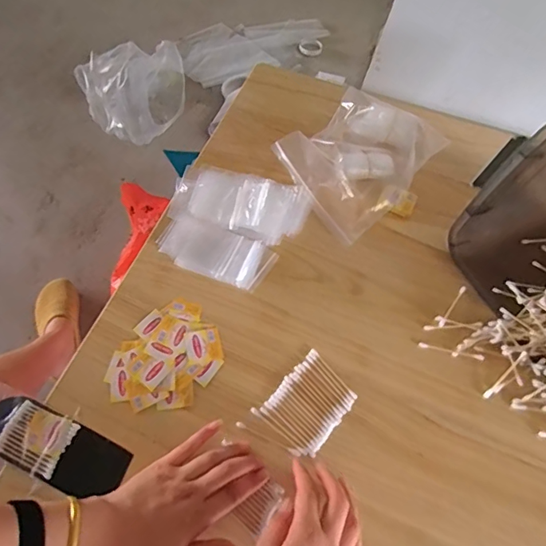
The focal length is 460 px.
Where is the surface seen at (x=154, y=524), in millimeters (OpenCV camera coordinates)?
(-112, 230, 445)

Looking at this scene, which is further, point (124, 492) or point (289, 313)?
point (289, 313)

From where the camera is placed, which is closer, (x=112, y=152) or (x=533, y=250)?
(x=533, y=250)

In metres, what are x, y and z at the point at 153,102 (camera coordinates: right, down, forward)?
(-0.379, -0.541, 1.385)

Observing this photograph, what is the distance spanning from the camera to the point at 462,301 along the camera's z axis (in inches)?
25.06

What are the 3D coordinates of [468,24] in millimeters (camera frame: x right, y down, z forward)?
(294, -379, 703)

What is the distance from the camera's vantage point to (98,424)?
0.518m

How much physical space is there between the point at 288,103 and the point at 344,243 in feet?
0.882

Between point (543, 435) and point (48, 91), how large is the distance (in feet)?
4.879

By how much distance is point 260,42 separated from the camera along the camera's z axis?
162.7 cm

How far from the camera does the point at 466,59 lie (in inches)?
29.25

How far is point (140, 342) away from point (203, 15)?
1618 mm

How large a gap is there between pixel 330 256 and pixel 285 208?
0.091m

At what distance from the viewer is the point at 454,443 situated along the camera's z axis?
22.15 inches

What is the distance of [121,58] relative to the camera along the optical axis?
1.225 meters

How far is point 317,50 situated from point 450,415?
4.645ft

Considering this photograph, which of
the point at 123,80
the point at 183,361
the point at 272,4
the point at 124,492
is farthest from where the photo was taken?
the point at 272,4

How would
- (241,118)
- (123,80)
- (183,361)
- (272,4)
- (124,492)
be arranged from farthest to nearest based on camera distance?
(272,4), (123,80), (241,118), (183,361), (124,492)

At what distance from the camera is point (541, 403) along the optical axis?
58.3 centimetres

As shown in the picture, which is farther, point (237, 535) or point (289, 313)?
point (289, 313)

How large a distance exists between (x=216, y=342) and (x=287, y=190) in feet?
0.782

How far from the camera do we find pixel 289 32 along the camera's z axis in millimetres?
1647

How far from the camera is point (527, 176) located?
0.574m
